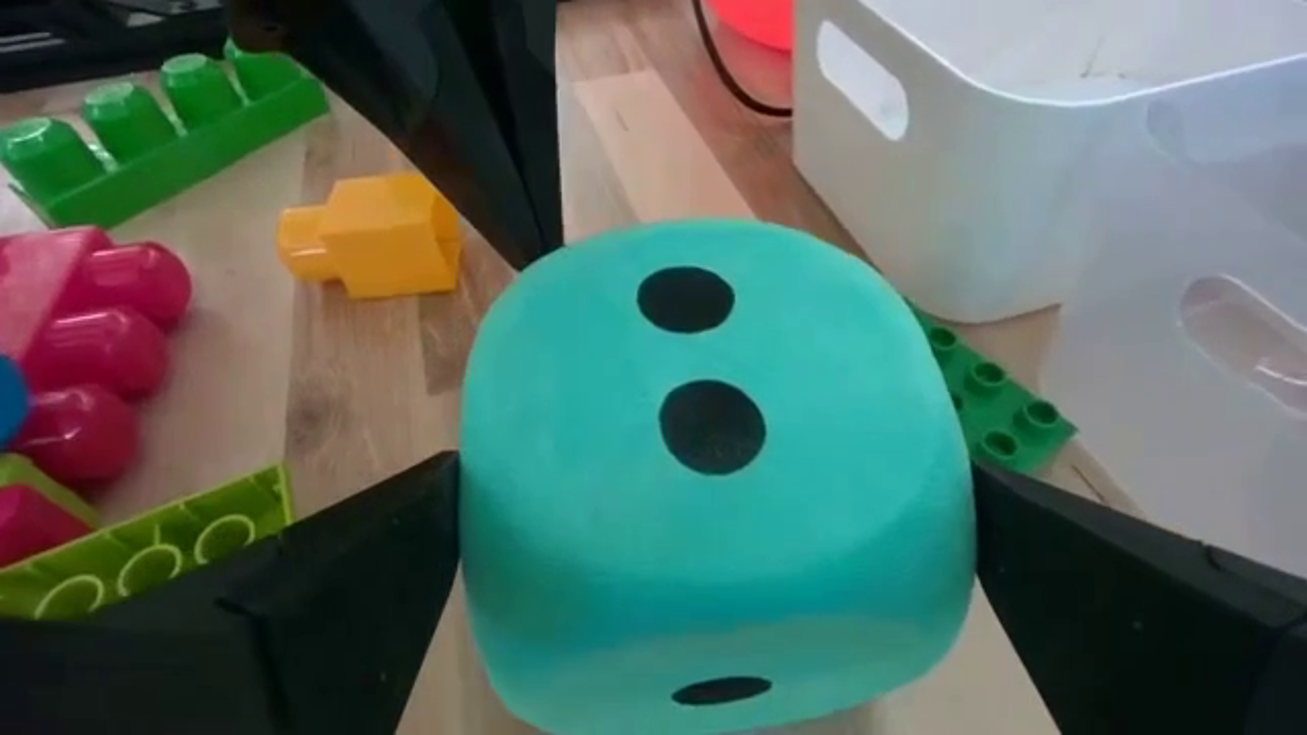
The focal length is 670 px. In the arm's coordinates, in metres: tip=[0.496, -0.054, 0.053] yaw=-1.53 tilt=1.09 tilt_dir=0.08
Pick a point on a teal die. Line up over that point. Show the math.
Teal die: at (719, 521)
Spot straight below the gripper: (718, 482)
Gap right in the image ≈ 0.000 m
Gap up in the image ≈ -0.012 m
Image right, in the arm's axes = (cos(yaw), sin(yaw)) = (cos(-1.53), sin(-1.53)) = (0.041, -0.999)
Image up, in the arm's axes = (-sin(yaw), cos(yaw)) = (0.999, 0.041)
Move = gap right * image right + gap up * image up = 0.000 * (0.041, -0.999) + (-0.012) * (0.999, 0.041) = (-0.012, 0.000) m
New position = tip + move = (0.496, -0.054) + (-0.012, 0.000) = (0.484, -0.054) m
Length of the move = sqrt((-0.012)^2 + 0.000^2) = 0.012 m
Lined up to begin with (within 0.02 m)? 0.012 < 0.02, so yes
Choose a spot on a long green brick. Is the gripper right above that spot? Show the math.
Long green brick: at (84, 182)
Spot straight below the gripper: (718, 482)
Gap right in the image ≈ -0.241 m
Gap up in the image ≈ 0.170 m
Image right, in the arm's axes = (cos(yaw), sin(yaw)) = (cos(-1.53), sin(-1.53)) = (0.041, -0.999)
Image up, in the arm's axes = (-sin(yaw), cos(yaw)) = (0.999, 0.041)
Move = gap right * image right + gap up * image up = -0.241 * (0.041, -0.999) + 0.170 * (0.999, 0.041) = (0.160, 0.248) m
New position = tip + move = (0.496, -0.054) + (0.160, 0.248) = (0.656, 0.194) m
Length of the move = sqrt(0.160^2 + 0.248^2) = 0.295 m
Lined up (within 0.02 m)? 0.295 >= 0.02, so no
